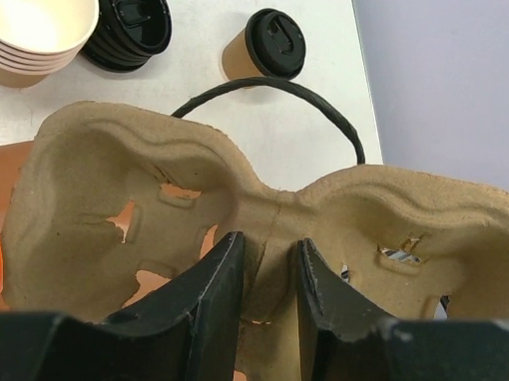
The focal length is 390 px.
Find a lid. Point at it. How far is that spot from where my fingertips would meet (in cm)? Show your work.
Where the fingertips would meet: at (269, 245), depth ≈ 14.9 cm
Lid: at (276, 46), depth ≈ 46.7 cm
Ahead = object depth − fingertip depth = 46.7 − 14.9 = 31.8 cm
Right of the fingertips ≈ -0.2 cm
Down from the fingertips ≈ -20.1 cm
Total distance = √(ahead² + right² + down²) = √(31.8² + (-0.2)² + (-20.1)²) = 37.6 cm
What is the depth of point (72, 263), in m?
0.177
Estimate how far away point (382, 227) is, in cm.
15.2
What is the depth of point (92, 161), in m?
0.166
